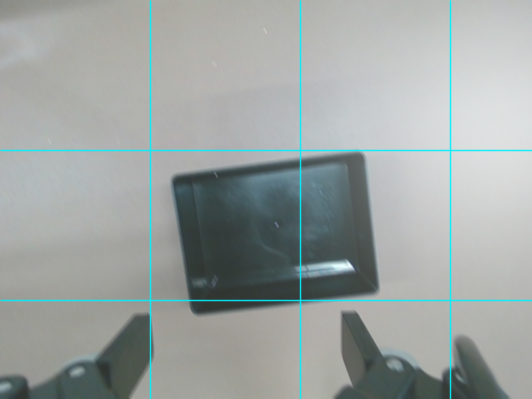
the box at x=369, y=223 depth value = 55 cm
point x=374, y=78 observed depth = 60 cm
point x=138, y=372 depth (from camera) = 13 cm
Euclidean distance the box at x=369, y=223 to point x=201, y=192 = 32 cm
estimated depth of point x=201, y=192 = 63 cm
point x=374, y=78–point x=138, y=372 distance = 61 cm
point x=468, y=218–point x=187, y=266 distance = 53 cm
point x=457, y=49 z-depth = 59 cm
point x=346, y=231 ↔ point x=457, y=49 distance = 39 cm
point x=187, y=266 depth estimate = 55 cm
